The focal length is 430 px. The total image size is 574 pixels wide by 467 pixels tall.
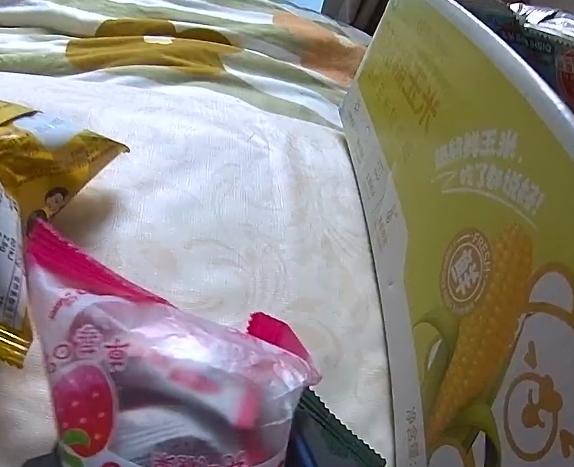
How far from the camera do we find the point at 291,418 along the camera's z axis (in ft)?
0.29

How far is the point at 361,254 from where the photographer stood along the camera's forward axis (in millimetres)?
214

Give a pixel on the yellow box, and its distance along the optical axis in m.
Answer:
(530, 285), 0.106 m

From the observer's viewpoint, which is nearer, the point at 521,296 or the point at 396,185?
the point at 521,296

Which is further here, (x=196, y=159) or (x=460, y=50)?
(x=196, y=159)

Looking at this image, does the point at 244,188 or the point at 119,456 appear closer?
the point at 119,456

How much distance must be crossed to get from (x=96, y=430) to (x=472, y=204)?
135mm

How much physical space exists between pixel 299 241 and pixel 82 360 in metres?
0.13

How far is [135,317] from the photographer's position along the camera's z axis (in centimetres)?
9.0

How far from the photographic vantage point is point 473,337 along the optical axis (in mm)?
126

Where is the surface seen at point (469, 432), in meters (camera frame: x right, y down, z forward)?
(0.060, 0.057, 0.113)

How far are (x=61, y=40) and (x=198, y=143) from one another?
0.56m

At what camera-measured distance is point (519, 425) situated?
95 millimetres

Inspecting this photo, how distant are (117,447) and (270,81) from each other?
68.0cm

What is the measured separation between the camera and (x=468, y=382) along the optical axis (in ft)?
0.40

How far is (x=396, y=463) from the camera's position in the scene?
0.475 feet

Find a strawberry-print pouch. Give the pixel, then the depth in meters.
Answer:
(177, 416), 0.081 meters

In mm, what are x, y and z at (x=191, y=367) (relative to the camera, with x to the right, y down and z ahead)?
(-21, 29, 88)

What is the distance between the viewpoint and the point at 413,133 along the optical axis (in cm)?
19.2
